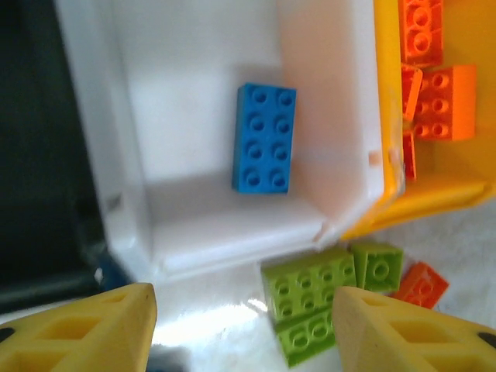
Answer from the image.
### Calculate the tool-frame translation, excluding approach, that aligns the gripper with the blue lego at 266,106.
1.2 cm right, then 3.7 cm up

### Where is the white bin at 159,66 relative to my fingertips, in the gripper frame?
5.1 cm left, then 5.8 cm up, then 12.3 cm forward

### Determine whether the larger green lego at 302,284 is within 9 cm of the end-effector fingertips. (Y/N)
N

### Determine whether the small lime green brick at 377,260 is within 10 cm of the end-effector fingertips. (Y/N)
N

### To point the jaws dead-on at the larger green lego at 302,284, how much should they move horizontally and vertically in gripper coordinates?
3.9 cm right, then 7.7 cm down

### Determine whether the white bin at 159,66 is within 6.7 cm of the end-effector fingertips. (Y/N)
N

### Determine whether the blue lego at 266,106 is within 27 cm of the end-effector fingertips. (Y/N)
Y

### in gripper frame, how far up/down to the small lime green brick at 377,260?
7.0 cm down

